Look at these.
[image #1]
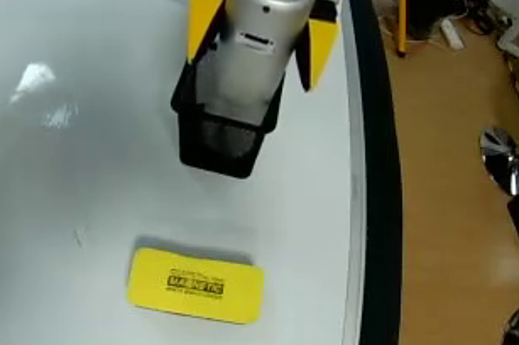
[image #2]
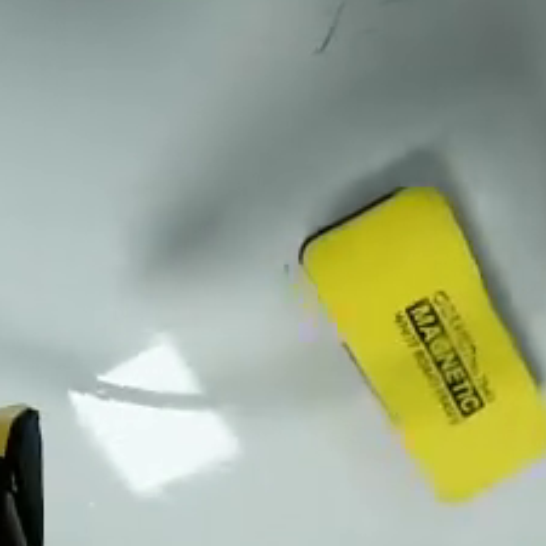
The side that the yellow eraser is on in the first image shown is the left.
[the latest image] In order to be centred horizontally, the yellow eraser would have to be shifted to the left.
